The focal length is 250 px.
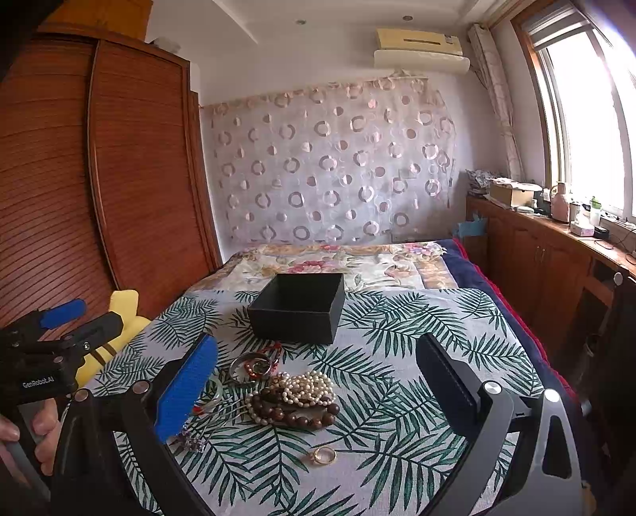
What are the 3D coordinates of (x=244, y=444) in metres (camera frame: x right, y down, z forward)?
(-0.076, 0.186, 0.200)

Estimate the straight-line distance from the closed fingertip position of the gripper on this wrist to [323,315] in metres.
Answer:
0.196

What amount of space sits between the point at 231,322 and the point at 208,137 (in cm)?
233.9

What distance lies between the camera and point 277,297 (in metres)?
0.448

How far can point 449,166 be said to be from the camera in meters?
1.834

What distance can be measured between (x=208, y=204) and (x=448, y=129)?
2391 mm

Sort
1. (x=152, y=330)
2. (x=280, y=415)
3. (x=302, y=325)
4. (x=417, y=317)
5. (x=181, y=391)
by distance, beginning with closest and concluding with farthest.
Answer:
1. (x=181, y=391)
2. (x=280, y=415)
3. (x=302, y=325)
4. (x=417, y=317)
5. (x=152, y=330)

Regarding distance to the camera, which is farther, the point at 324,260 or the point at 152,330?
the point at 324,260

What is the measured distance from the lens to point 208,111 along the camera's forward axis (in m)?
1.934

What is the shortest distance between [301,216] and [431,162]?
4.263ft

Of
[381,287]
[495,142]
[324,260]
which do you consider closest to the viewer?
[381,287]

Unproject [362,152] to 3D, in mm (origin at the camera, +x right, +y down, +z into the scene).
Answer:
(396, -1002, 1946)

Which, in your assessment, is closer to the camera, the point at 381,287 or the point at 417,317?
the point at 417,317

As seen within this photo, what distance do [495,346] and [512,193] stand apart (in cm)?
154.7

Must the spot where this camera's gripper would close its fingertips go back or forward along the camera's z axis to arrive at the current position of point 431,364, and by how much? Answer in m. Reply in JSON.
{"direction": "back", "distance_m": 0.039}

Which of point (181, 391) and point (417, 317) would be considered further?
point (417, 317)

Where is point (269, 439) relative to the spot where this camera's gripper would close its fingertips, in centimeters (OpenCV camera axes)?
(-5.1, 14.3, 7.7)

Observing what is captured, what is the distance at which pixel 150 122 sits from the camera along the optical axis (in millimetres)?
851

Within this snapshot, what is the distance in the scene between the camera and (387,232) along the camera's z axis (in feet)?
7.158

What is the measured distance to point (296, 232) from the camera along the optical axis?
7.597 ft

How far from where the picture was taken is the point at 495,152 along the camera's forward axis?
1608 mm

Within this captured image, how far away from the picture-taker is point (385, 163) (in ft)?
6.390

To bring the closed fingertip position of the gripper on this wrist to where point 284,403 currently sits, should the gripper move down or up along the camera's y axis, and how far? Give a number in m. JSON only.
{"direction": "down", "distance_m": 0.113}

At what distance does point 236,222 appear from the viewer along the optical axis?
2355mm

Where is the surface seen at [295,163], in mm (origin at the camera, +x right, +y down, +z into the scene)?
(-192, -939, 2064)

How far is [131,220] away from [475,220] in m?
2.300

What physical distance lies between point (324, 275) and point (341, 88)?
2070mm
